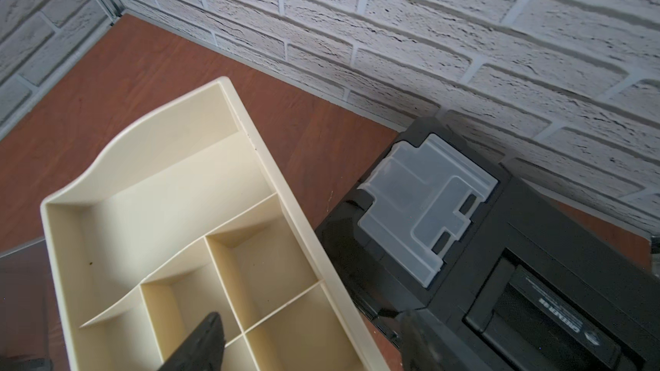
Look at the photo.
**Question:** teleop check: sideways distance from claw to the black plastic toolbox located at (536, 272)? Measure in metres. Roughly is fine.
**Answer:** Something like 0.19 metres to the right.

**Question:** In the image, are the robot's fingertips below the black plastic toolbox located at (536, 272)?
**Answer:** Yes.

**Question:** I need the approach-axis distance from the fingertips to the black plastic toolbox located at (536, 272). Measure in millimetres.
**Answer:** 109 millimetres in the pointing direction.

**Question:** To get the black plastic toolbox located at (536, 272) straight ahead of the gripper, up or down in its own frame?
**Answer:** Go down.

